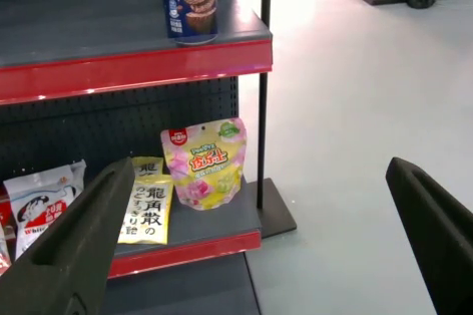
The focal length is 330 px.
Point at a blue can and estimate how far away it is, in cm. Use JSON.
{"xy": [188, 26], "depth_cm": 38.4}
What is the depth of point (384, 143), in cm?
179.7
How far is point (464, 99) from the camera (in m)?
2.076
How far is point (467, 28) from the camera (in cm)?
277.1
